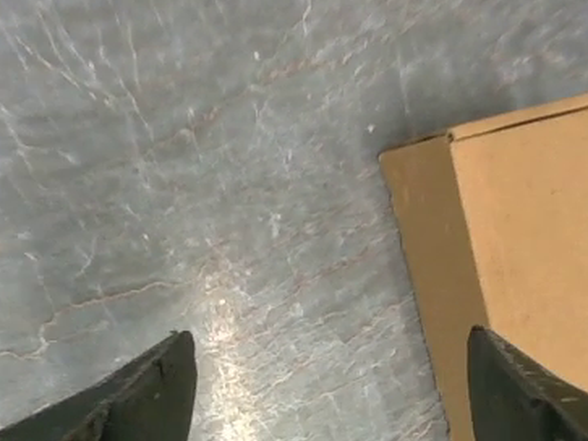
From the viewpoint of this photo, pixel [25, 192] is 24.4cm away.
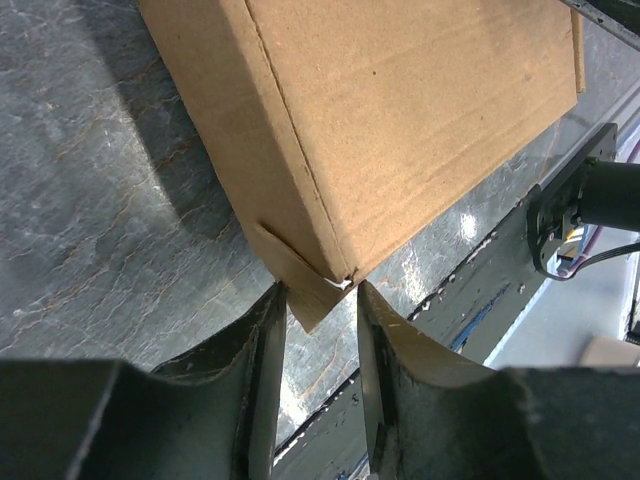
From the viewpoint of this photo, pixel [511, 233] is 32.9cm away.
